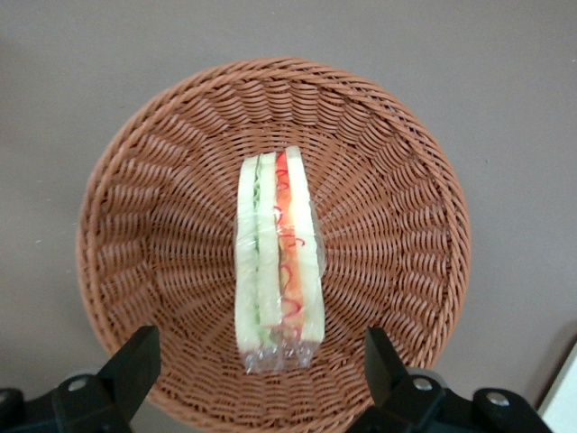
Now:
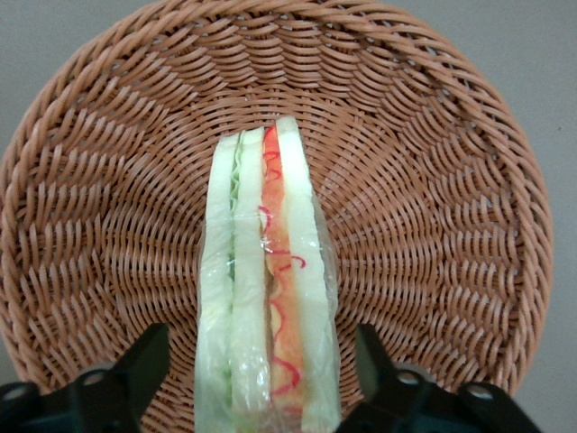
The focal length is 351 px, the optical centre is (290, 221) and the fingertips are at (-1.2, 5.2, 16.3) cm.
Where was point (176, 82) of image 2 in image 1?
[215, 117]
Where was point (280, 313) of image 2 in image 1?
[289, 271]
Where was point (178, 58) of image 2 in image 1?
[220, 102]
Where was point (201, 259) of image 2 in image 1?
[236, 239]
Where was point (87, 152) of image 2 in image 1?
[149, 164]
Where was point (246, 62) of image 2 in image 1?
[265, 106]
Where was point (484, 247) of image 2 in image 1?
[428, 243]
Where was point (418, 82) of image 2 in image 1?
[383, 127]
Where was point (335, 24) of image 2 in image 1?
[329, 88]
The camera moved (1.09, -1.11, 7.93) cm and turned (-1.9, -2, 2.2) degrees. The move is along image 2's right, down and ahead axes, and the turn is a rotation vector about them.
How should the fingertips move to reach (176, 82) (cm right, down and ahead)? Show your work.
Match in image 1: (215, 117)
Lens distortion: small
With the camera's turn undone = (215, 117) rotated by (1.9, 2, -2.2) degrees = (223, 108)
Shift in x = 223 - 176 = 47 px
Pixels from centre = 223 - 290 = -67 px
Depth = (focal length · move right - pixels from centre · move ahead) / shift = (351 · 1.09 - (-67) · 7.93) / 47 = (382.59 - (-531.31)) / 47 = 913.9 / 47 = 19.4 cm
Right of the camera = (x - centre x) · depth / focal length = (176 - 290) · 19.4 / 351 = -6.3 cm
Down from the camera = (y - centre y) · depth / focal length = (82 - 221) · 19.4 / 351 = -7.7 cm
From the fingertips = (right, down, depth) - fingertips = (-6.3, -7.7, 19.4) - (-1.2, 5.2, 16.3) = (-5.1, -12.9, 3.1) cm
Would the fingertips close on that exact spot? no
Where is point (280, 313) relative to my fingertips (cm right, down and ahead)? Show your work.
Match in image 1: (289, 271)
Lens distortion: small
With the camera's turn undone = (289, 271) rotated by (1.9, 2, -2.2) degrees = (303, 259)
Shift in y = 259 - 313 = -54 px
Pixels from centre = 259 - 221 = 38 px
Depth = (focal length · move down - pixels from centre · move ahead) / shift = (351 · (-1.11) - 38 · 7.93) / (-54) = (-389.61 - 301.34) / (-54) = -690.95 / (-54) = 12.8 cm
Right of the camera = (x - centre x) · depth / focal length = (280 - 290) · 12.8 / 351 = -0.4 cm
Down from the camera = (y - centre y) · depth / focal length = (313 - 221) · 12.8 / 351 = 3.4 cm
From the fingertips = (right, down, depth) - fingertips = (-0.4, 3.4, 12.8) - (-1.2, 5.2, 16.3) = (0.8, -1.8, -3.5) cm
Would the fingertips close on that exact spot? no
